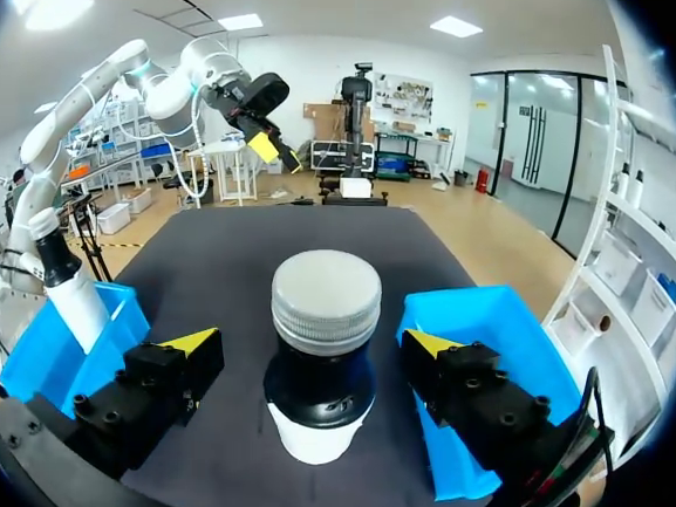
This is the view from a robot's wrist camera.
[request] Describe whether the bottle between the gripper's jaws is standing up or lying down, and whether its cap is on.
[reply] The bottle is standing upright with its cap on.
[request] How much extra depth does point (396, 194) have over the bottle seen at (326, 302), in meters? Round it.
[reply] 3.1 m
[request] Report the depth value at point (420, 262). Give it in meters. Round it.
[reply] 0.5 m
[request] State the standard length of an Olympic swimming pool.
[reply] 50 metres
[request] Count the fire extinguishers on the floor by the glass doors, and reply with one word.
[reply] One
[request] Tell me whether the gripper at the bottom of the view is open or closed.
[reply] The gripper is open, with its jaws apart on either side of the bottle.
